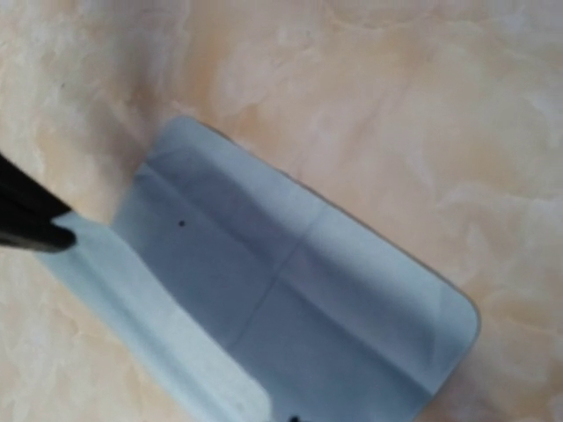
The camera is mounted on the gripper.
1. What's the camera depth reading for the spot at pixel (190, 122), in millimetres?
roughly 169 millimetres
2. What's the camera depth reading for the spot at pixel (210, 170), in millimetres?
roughly 163 millimetres
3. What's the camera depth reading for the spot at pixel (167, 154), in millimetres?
roughly 172 millimetres
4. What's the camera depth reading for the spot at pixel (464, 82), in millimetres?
roughly 132 millimetres
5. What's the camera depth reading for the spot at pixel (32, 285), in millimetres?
roughly 197 millimetres
